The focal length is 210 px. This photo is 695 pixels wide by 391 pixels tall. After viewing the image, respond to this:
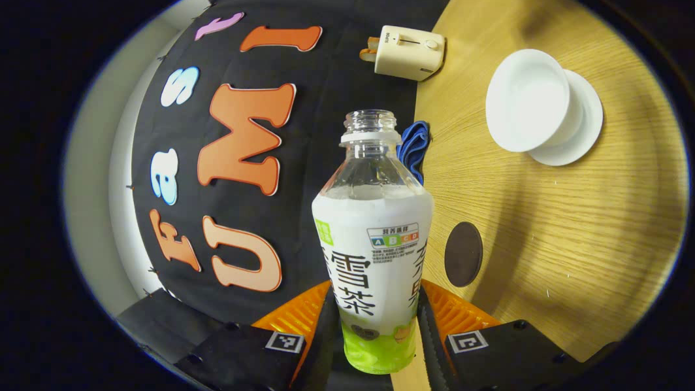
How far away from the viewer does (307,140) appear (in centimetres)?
53.8

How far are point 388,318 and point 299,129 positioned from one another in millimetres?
544

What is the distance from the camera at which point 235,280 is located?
0.614 metres

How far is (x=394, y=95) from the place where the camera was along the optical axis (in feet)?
1.730

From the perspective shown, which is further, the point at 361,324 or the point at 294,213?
the point at 294,213

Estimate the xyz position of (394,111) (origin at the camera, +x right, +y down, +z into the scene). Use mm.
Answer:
(126, -270, 536)

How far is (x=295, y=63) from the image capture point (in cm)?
50.8

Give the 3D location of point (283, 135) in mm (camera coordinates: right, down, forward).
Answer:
(-178, -183, 535)

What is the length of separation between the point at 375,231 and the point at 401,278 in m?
0.033

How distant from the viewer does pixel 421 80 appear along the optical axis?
1.506 ft

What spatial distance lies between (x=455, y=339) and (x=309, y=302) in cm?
8.3

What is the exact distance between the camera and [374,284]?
0.088 metres

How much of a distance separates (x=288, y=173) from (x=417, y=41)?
49.2cm

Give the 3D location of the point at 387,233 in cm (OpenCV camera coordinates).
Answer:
(1.5, 1.7, 8.1)

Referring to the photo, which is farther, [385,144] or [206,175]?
[206,175]

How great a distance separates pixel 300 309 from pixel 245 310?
2.583ft

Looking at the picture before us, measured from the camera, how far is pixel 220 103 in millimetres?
516

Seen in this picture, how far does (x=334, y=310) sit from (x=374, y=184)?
0.290 ft

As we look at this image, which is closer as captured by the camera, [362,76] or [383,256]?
[383,256]

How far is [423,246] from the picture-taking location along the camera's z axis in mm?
92

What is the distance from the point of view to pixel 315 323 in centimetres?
8.7
